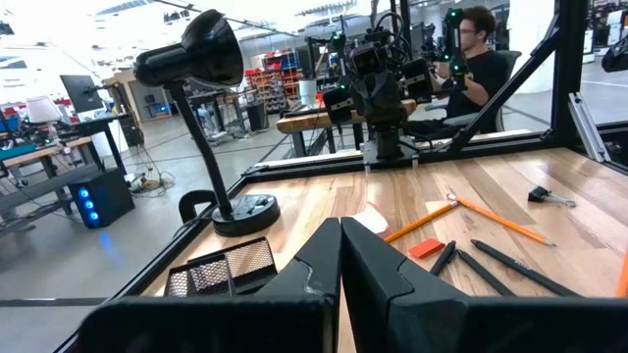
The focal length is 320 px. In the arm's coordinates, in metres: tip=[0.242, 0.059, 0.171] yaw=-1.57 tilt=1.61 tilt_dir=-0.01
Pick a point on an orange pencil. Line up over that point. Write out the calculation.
Orange pencil: pixel (442, 211)
Spot straight below the gripper: below the picture
Gap right in the picture ~ 0.155 m
Gap up in the picture ~ 0.363 m
Picture right, in the arm's axes = (cos(yaw), sin(yaw)) = (cos(-1.57), sin(-1.57)) = (0.001, -1.000)
Picture up, in the arm's axes = (-sin(yaw), cos(yaw)) = (1.000, 0.001)
Move = gap right * picture right + gap up * picture up = 0.155 * (0.001, -1.000) + 0.363 * (1.000, 0.001) = (0.363, -0.155) m
Goal = tip + move = (0.242, 0.059) + (0.363, -0.155) = (0.605, -0.096) m
Distance to move = sqrt(0.363**2 + (-0.155)**2) = 0.395 m
Lined up to begin with (within 0.02 m)? 0.395 >= 0.02, so no
